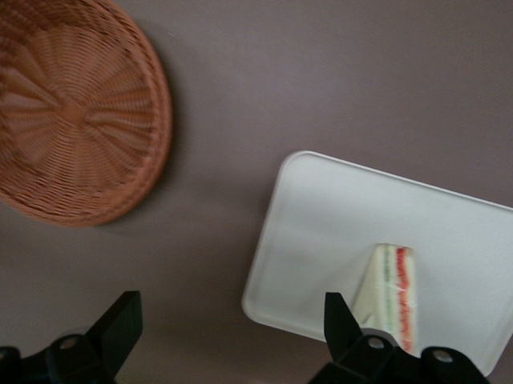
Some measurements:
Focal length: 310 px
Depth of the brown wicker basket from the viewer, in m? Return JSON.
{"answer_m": 0.409}
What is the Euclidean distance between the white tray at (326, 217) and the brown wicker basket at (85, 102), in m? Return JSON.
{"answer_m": 0.358}
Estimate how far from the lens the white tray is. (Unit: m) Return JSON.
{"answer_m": 0.428}
